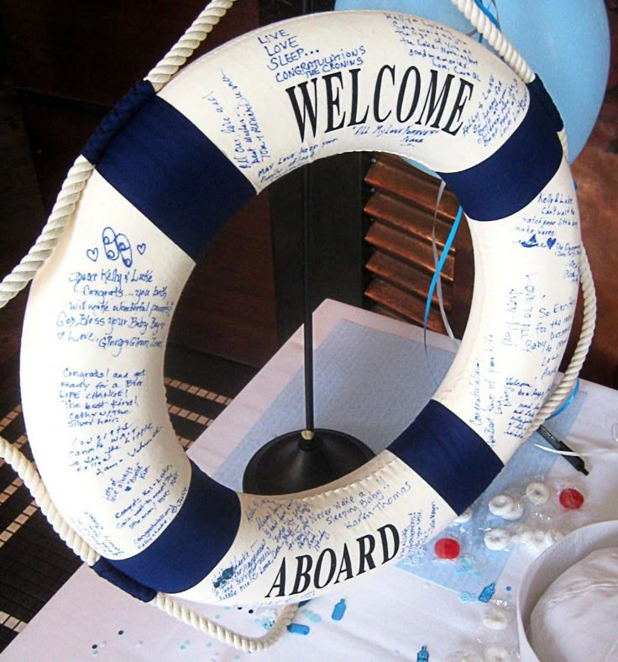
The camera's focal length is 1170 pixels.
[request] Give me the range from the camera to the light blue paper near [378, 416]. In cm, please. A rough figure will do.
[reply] 106
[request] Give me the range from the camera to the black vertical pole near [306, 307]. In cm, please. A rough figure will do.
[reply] 97
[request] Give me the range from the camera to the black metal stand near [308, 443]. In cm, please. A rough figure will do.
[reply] 100
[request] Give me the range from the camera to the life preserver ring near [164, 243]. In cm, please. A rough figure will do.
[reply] 76
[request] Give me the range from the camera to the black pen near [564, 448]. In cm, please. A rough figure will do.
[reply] 100
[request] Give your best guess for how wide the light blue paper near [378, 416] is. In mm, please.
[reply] 250
